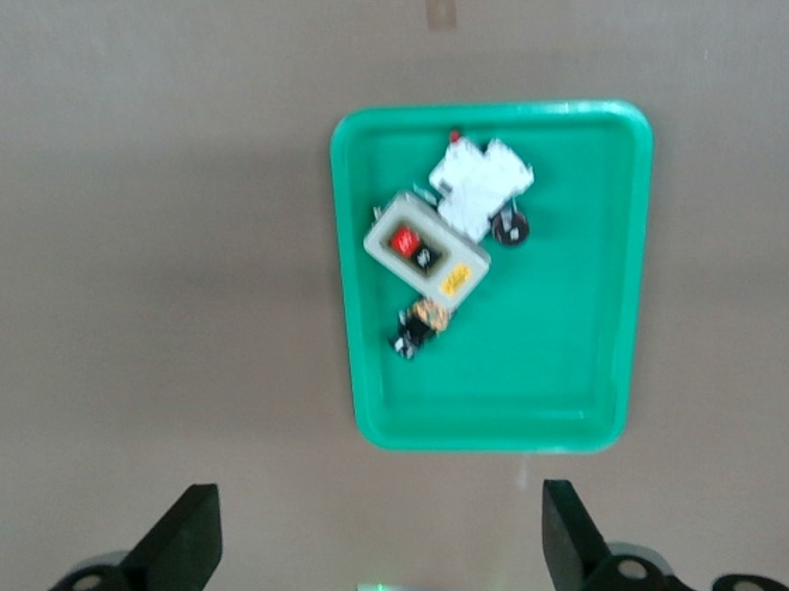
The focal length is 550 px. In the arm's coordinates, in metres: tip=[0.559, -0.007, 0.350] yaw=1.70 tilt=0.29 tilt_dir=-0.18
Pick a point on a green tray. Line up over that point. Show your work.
Green tray: at (529, 370)
Going straight down, the gripper lands at: (438, 229)
Error right in the image ~ 0.086 m
Error up in the image ~ -0.156 m
Image right, in the arm's axes = (cos(yaw), sin(yaw)) = (cos(1.70), sin(1.70)) = (-0.129, 0.992)
Image up, in the arm's axes = (-sin(yaw), cos(yaw)) = (-0.992, -0.129)
Move = error right * image right + error up * image up = 0.086 * (-0.129, 0.992) + (-0.156) * (-0.992, -0.129) = (0.144, 0.105) m
Target = tip + move = (0.559, -0.007) + (0.144, 0.105) = (0.703, 0.098) m
Length of the move = sqrt(0.144**2 + 0.105**2) = 0.178 m
Lined up before moving (within 0.02 m)? 0.178 >= 0.02, so no
